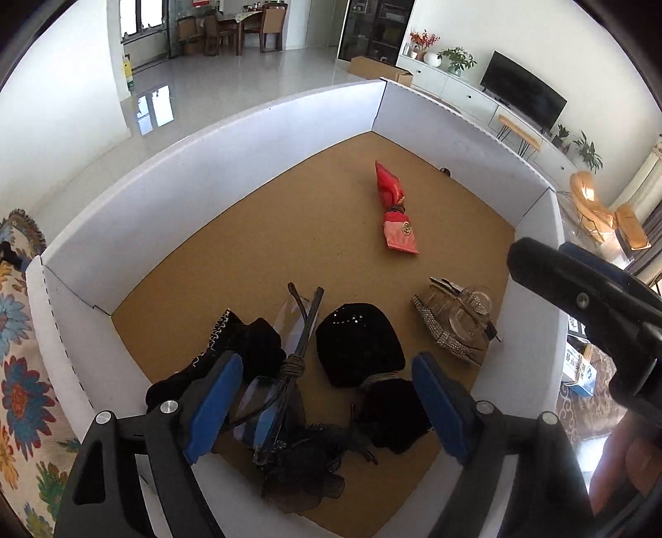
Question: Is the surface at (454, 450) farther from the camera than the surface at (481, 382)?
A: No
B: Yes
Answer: A: No

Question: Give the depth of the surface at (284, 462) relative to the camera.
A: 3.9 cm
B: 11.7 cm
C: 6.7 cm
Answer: B: 11.7 cm

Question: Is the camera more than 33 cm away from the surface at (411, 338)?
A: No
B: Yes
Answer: A: No

